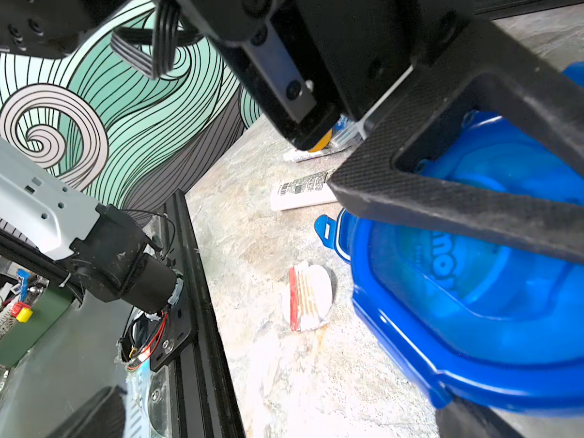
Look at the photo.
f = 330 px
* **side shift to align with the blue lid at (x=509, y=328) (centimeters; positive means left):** -5.9
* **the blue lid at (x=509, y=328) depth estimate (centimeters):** 8.4
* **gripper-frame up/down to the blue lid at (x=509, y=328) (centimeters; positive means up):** 2.7
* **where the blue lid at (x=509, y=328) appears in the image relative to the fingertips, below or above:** above
